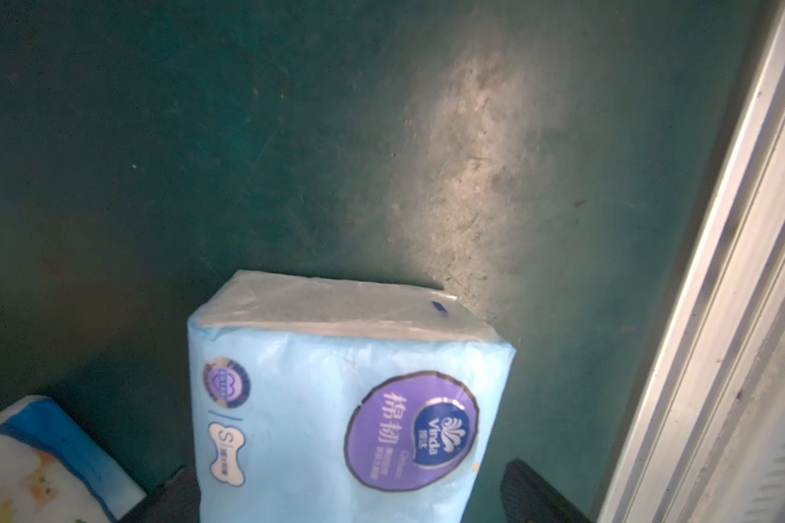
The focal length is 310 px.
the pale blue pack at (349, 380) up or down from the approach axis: up
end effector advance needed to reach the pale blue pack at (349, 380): 6 mm
